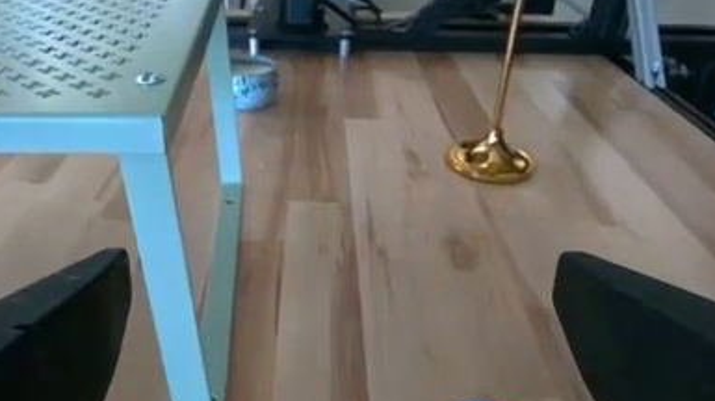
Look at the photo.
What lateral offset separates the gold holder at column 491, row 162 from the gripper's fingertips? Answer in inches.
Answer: 5.6 in to the right.
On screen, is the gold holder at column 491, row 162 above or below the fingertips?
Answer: Above.
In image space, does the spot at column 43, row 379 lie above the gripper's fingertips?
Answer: No.
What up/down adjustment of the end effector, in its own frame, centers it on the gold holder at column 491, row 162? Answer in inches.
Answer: 3.3 in down.
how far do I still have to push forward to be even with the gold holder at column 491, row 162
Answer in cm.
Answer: 34.2 cm.
